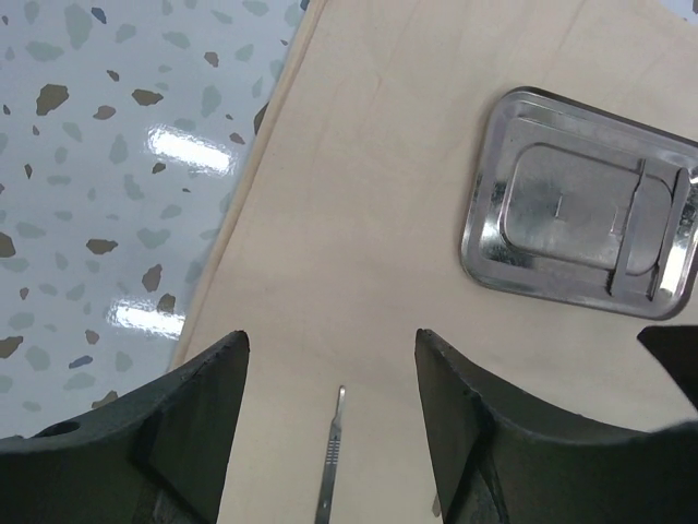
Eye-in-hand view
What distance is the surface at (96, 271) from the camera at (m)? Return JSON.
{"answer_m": 0.294}
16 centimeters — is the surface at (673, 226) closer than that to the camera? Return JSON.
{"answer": false}
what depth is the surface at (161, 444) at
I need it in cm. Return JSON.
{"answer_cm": 7.9}
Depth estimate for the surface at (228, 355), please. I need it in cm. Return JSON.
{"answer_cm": 12.2}
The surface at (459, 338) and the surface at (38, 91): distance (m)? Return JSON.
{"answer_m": 0.353}
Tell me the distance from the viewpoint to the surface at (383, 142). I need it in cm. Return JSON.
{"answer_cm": 32.4}
